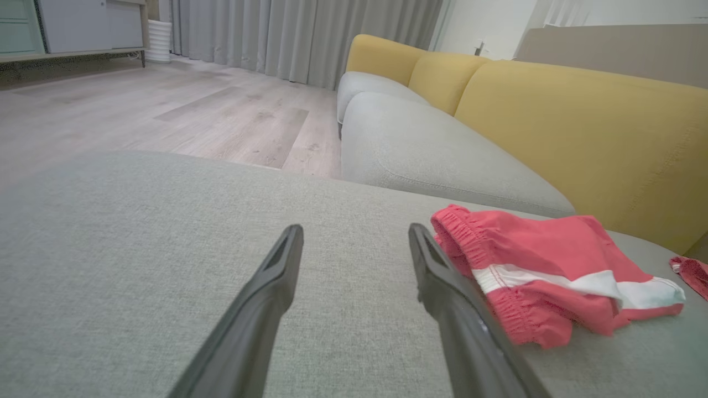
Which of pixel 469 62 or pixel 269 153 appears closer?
pixel 269 153

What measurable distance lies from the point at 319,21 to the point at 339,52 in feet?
1.307

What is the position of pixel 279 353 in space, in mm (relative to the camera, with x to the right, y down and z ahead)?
(-44, 85, 159)

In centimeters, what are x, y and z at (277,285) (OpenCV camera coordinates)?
(-2.2, 2.1, 7.7)

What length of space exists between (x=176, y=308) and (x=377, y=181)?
48.0 cm

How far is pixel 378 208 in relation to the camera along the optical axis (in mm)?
338

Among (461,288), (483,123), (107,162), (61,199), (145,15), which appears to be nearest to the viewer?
(461,288)

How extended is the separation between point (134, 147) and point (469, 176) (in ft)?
4.136

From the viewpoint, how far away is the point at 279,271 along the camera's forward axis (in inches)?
3.17

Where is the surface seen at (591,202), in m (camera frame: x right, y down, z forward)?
(0.621, -0.023, 0.687)

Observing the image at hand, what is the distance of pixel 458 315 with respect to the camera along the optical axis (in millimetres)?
68

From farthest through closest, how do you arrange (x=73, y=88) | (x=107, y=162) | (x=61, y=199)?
(x=73, y=88) > (x=107, y=162) > (x=61, y=199)

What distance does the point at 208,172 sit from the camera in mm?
339

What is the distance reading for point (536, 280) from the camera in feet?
0.625

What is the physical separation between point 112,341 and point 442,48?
3371 millimetres

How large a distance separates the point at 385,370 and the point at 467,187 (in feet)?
1.696

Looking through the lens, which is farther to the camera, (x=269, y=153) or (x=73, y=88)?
(x=73, y=88)

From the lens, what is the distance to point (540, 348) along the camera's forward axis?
200 mm

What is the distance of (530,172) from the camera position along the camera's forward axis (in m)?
0.776

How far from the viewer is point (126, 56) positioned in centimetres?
239.1

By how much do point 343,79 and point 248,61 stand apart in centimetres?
172.7

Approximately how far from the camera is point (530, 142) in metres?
0.942

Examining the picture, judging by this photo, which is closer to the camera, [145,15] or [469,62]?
[469,62]
